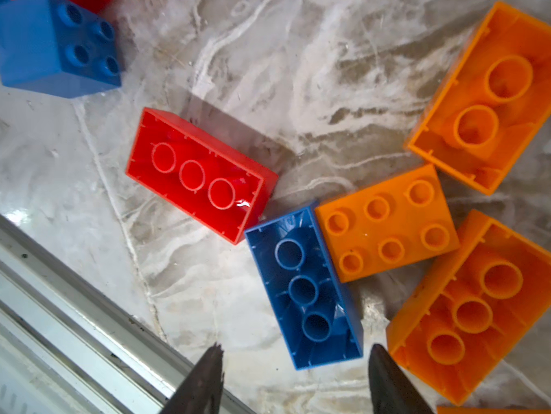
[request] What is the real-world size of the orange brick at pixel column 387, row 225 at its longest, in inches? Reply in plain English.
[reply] Taking its longest dimension, the orange brick at pixel column 387, row 225 measures about 1.8in.
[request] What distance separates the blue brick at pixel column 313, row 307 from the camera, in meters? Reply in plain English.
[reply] From the viewpoint of this photo, the blue brick at pixel column 313, row 307 is 0.119m away.
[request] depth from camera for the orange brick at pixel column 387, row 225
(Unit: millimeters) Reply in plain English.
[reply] The distance between the lens and the orange brick at pixel column 387, row 225 is 106mm.
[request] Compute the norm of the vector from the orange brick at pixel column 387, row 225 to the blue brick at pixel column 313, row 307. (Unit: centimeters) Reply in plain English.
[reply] distance from the orange brick at pixel column 387, row 225 to the blue brick at pixel column 313, row 307 is roughly 4.6cm
